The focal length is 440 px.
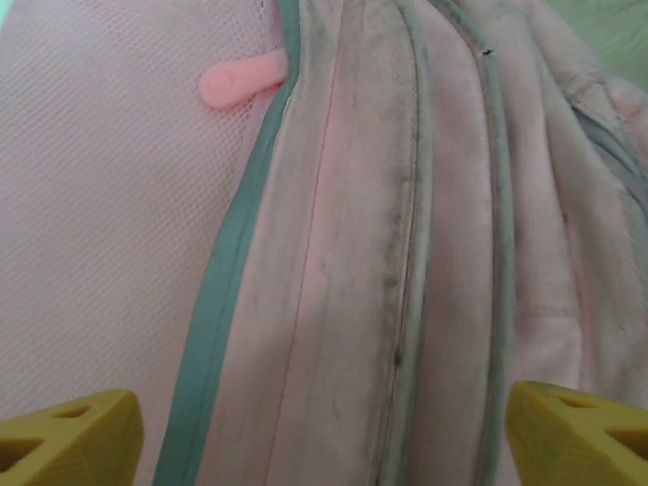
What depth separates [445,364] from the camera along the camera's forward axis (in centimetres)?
11.8

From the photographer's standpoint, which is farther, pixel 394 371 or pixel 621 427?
pixel 394 371

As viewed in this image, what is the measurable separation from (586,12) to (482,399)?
0.680 ft

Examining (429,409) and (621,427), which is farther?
(429,409)

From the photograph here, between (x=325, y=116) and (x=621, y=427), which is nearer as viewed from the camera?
(x=621, y=427)

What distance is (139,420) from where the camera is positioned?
9.4 cm

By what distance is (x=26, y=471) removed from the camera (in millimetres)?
62

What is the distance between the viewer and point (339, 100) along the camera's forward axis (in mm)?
122

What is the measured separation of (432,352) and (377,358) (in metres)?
0.02

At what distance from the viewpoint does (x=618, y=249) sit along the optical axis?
4.80 inches

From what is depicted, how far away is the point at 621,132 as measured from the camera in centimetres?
13.3

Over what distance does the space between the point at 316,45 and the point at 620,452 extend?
0.375 ft

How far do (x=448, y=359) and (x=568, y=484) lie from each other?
47 millimetres

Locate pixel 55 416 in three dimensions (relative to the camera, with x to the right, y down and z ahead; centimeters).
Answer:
(-4.8, 3.1, 7.7)

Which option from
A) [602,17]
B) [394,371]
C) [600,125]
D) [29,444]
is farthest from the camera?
[602,17]

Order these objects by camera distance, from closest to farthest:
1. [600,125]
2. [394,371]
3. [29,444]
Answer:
1. [29,444]
2. [394,371]
3. [600,125]

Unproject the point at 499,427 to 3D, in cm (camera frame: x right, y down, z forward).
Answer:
(4.6, 4.9, 11.6)

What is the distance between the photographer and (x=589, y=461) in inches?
2.65

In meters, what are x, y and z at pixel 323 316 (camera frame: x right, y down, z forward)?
(0.000, 0.019, 0.111)

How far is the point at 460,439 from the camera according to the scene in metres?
0.12

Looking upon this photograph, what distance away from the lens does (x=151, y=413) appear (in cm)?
11.4

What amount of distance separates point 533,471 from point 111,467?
0.08m

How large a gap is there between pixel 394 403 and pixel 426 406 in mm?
16
